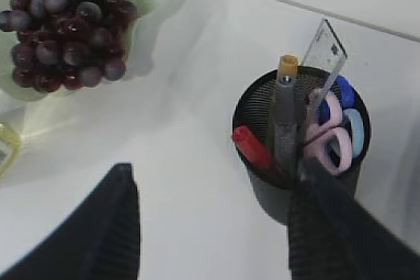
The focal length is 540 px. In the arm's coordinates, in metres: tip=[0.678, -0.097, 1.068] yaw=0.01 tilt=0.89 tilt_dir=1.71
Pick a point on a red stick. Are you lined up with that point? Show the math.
Red stick: at (252, 146)
Spot straight below the gripper: (271, 278)
Offset right in the picture ≈ -0.001 m
Offset up in the picture ≈ 0.060 m
Picture right, in the arm's axes = (cos(yaw), sin(yaw)) = (cos(0.01), sin(0.01)) = (1.000, 0.010)
Picture up, in the arm's axes = (-sin(yaw), cos(yaw)) = (-0.010, 1.000)
Move = offset right × picture right + offset up × picture up = -0.001 × (1.000, 0.010) + 0.060 × (-0.010, 1.000) = (-0.002, 0.060) m
Target = tip + move = (0.678, -0.097) + (-0.002, 0.060) = (0.676, -0.037) m
Length of the move = √((-0.002)² + 0.060²) = 0.060 m
Lined up (within 0.02 m)? 0.060 ≥ 0.02, so no
